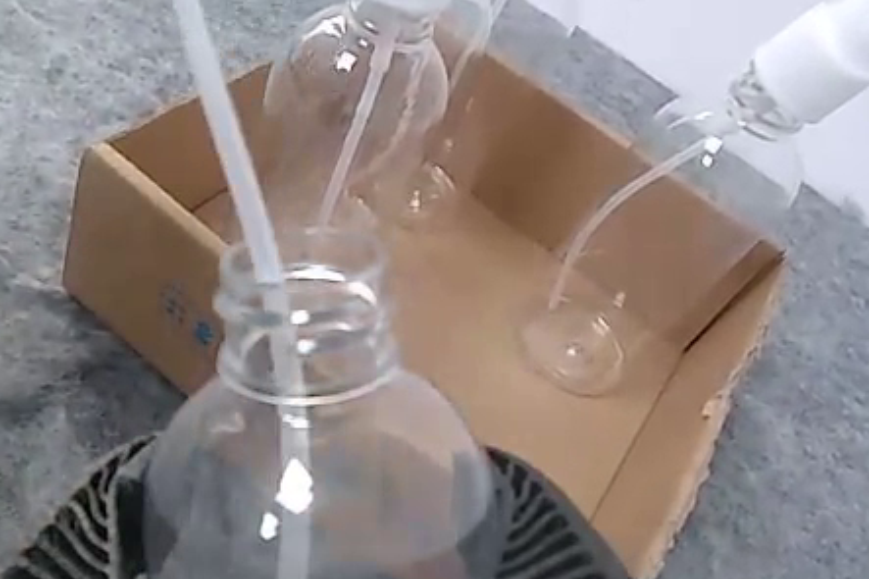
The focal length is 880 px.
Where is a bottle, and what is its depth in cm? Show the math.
Location: (730, 150)
Edge pixels: (670, 105), (793, 199)
Span in the image = sqrt((793 - 670)^2 + (199 - 105)^2) = 155 px
Real span ≈ 4.0 cm
Depth = focal length * real span / span in the image = 880 * 4.0 / 155 = 22.7 cm
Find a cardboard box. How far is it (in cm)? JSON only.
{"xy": [630, 450], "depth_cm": 27.0}
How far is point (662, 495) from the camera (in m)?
0.21
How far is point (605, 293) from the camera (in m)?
0.28
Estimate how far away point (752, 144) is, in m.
0.22
